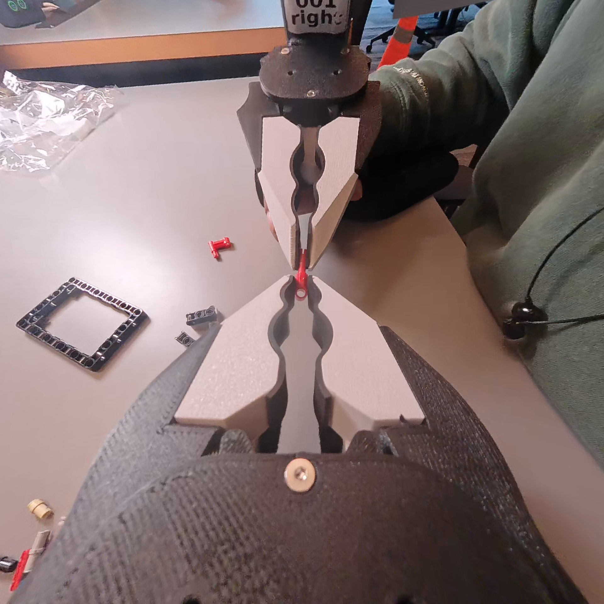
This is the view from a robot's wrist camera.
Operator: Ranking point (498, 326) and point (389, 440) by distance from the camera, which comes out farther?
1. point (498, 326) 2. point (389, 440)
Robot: 1.
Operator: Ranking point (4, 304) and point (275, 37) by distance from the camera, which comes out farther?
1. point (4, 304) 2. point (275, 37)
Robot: 2.
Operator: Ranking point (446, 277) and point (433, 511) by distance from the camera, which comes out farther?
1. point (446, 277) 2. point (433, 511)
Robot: 1.
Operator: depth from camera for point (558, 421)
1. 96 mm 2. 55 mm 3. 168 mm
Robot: 3.
